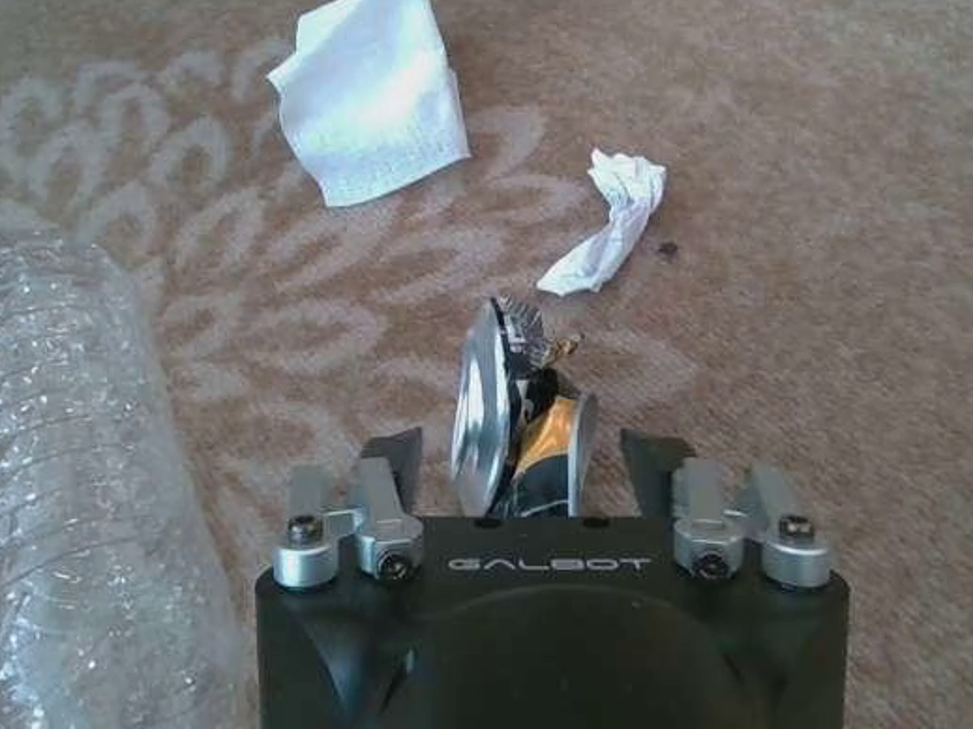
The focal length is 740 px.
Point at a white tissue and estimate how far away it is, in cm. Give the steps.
Position in the image: (370, 96)
Endpoints: (335, 1), (397, 188)
Span in pixels = sqrt((397 - 335)^2 + (188 - 1)^2) = 197 px
Actual span: about 9.2 cm
Depth = focal length * actual span / span in pixels = 740 * 9.2 / 197 = 34.6 cm
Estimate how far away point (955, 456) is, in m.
0.248
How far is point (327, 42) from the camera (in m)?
0.328
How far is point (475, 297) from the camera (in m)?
0.296
